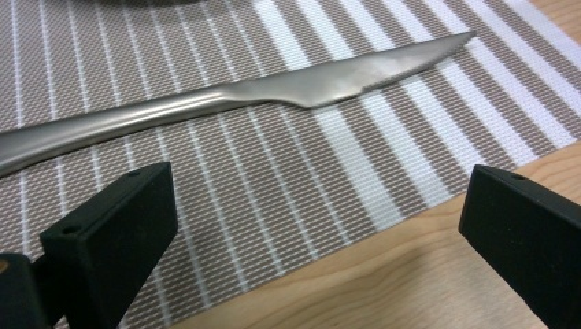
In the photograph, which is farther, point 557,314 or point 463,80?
point 463,80

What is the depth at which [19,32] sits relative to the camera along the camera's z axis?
0.456 feet

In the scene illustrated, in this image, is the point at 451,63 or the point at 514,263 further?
the point at 451,63

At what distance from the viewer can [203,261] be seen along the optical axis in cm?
9.9

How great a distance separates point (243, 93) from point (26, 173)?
0.282ft

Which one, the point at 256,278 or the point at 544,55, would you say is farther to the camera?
the point at 544,55

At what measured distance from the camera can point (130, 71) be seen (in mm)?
132

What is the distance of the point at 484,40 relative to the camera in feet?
0.496

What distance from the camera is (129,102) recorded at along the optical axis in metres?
0.125

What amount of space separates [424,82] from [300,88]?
0.192 feet

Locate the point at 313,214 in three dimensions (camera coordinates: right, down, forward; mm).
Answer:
(9, 18, 107)

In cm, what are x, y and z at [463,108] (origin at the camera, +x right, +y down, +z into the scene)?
(7.8, -2.4, 13.1)

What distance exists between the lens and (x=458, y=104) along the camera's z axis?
0.433 feet

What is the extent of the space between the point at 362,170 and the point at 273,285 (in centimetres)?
5.4

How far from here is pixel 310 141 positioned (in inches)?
4.73

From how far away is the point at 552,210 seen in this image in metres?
0.061
